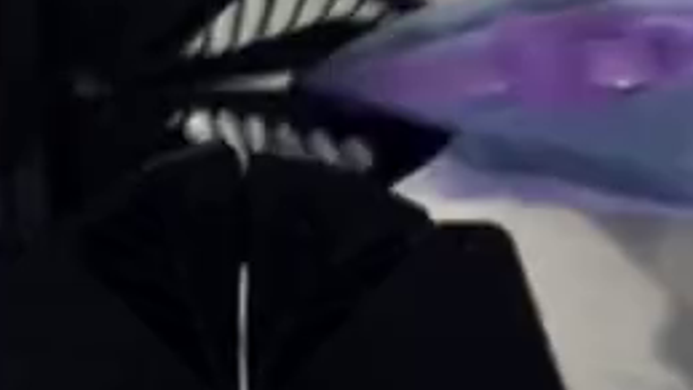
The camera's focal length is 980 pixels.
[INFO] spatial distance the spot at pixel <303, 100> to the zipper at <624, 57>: 81 millimetres
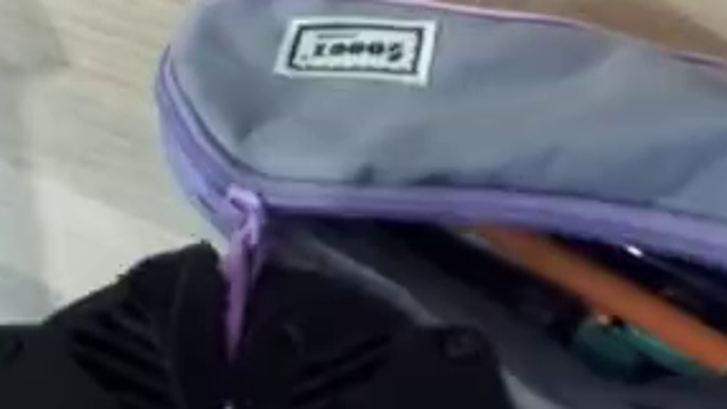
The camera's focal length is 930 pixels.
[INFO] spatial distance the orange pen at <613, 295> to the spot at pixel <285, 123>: 99 millimetres
